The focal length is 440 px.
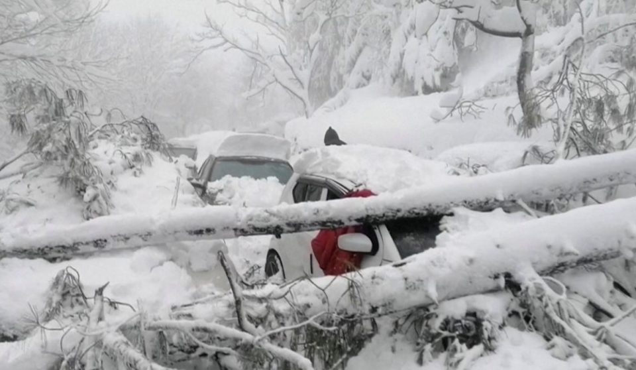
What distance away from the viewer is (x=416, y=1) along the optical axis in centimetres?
1207

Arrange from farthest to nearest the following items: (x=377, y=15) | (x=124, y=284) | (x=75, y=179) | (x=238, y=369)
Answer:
(x=377, y=15) > (x=75, y=179) > (x=124, y=284) > (x=238, y=369)

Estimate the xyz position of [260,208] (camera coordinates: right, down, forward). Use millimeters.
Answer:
(-509, 206, 3893)

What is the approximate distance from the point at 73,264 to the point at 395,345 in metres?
2.71

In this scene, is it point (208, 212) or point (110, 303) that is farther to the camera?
point (208, 212)

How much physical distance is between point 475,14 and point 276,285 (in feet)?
26.4

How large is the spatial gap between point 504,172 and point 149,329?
119 inches

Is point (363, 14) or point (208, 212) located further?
point (363, 14)

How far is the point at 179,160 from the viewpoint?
747 cm

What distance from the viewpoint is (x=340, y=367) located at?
2799 mm

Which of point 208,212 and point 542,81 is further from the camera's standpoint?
point 542,81

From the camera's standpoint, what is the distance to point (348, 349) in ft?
9.29

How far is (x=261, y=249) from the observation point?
270 inches

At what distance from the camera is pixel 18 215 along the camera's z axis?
14.7 ft

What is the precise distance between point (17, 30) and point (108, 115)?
22.3 feet

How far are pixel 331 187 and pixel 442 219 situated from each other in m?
1.15

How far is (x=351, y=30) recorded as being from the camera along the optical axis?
23.1m

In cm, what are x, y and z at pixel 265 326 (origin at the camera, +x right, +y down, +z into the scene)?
(-34, 90, 284)

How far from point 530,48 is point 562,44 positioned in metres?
2.26

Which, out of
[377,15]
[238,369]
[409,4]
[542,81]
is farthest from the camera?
[377,15]

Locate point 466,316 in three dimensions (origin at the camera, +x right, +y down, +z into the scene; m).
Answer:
(0.91, 0.80, 2.71)

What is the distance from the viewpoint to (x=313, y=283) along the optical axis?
2.89 meters

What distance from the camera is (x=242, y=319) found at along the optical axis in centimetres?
267
